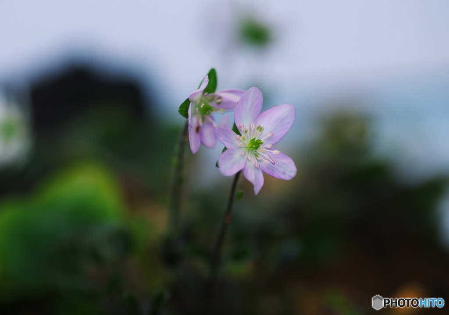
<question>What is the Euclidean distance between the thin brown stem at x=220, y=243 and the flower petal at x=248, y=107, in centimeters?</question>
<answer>3.7cm</answer>
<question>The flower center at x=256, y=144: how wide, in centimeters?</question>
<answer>1.2cm</answer>
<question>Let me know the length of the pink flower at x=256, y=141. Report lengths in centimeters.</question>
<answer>2.4cm</answer>
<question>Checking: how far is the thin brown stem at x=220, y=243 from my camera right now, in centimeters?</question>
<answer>11.8cm</answer>
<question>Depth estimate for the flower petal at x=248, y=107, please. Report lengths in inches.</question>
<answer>4.0in</answer>
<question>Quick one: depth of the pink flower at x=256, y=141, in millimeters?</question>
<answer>106mm</answer>
